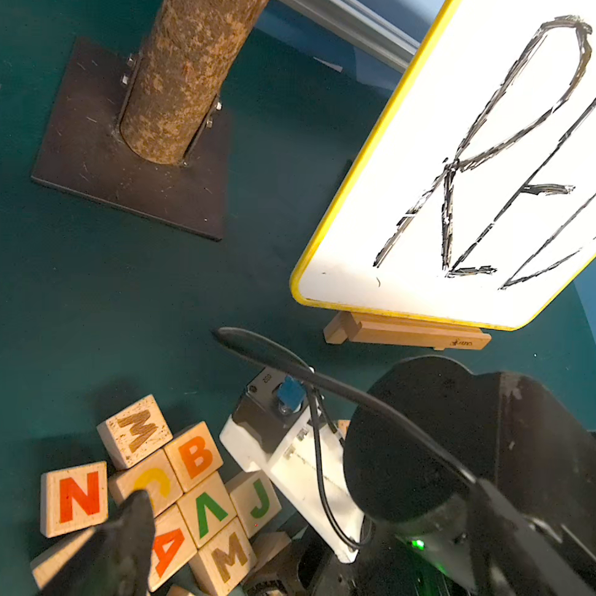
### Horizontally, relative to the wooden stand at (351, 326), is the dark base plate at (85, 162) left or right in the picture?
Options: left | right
left

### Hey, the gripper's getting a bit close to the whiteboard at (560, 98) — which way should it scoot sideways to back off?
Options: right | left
left

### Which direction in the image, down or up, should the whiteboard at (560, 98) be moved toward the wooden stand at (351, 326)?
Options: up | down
down

